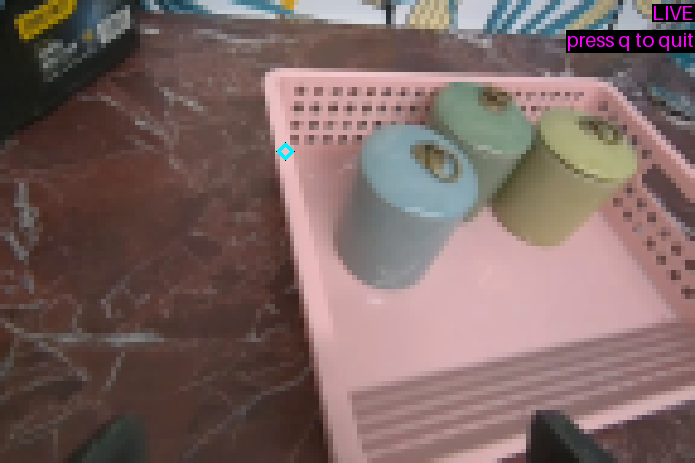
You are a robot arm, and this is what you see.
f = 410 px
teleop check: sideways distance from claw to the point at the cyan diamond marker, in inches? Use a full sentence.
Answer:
For the fingers to line up with the point at the cyan diamond marker, the hand should shift 1.3 inches left.
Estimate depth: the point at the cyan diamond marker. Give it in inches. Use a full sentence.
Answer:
In camera coordinates, the point at the cyan diamond marker has a depth of 10.0 inches.
